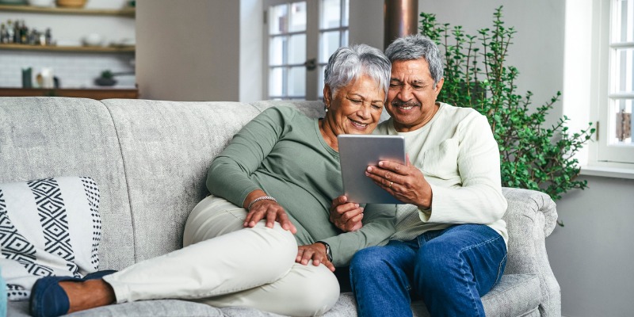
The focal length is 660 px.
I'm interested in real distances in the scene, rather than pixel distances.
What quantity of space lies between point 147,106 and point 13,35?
525 centimetres

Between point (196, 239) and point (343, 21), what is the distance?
2.87 meters

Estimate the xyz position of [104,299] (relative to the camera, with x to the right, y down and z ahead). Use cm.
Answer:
(-45, 30, 138)

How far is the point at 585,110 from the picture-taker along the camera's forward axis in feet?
10.1

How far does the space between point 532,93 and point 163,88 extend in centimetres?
400

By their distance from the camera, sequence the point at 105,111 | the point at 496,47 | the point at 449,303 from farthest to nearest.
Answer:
1. the point at 496,47
2. the point at 105,111
3. the point at 449,303

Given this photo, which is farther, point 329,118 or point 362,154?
point 329,118

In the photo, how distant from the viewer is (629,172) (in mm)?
2820

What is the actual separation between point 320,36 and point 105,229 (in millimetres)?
3030

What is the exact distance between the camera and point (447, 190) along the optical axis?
1.92 metres

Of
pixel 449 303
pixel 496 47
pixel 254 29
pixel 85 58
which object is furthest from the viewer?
pixel 85 58

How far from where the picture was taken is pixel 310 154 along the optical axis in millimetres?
2088

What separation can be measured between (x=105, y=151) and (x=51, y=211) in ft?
1.04

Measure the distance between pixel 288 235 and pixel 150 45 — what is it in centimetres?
503

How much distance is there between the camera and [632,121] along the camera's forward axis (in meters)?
2.99

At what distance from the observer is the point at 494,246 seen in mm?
1940

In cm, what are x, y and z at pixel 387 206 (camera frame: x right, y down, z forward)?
(23, 15, 210)

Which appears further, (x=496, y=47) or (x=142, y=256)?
(x=496, y=47)

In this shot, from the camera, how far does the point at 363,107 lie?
210 centimetres

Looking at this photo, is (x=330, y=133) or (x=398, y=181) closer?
(x=398, y=181)

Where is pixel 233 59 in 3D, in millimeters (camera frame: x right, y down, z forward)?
(-639, -760, 5012)

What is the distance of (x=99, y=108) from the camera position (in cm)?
201

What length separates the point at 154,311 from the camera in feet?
4.43
